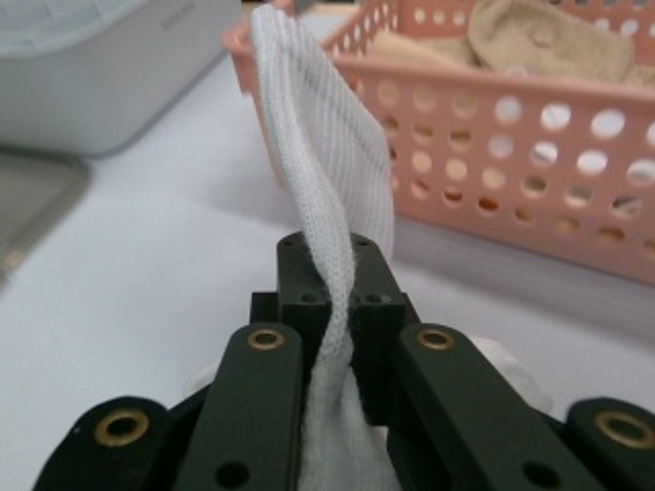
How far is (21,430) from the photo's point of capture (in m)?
0.17

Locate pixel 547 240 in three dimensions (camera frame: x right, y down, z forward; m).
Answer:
(0.091, -0.002, 0.194)

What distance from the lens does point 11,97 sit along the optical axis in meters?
0.27

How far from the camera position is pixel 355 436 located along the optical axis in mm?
83

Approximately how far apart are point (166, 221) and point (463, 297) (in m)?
0.16

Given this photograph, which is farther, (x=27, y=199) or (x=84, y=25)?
(x=84, y=25)

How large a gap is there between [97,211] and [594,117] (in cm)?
24.9

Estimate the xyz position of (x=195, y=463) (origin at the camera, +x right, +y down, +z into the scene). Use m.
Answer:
(-0.015, 0.024, 0.048)

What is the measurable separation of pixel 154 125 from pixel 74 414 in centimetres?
21.8

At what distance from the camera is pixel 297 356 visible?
2.68 inches

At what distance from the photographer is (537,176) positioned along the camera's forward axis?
6.87 inches

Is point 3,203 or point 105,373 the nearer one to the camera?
point 105,373

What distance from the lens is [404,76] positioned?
0.17 meters

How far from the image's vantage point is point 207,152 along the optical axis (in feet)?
0.94

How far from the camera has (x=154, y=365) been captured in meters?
0.18

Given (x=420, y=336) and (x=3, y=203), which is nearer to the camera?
(x=420, y=336)

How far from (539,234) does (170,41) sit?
277mm
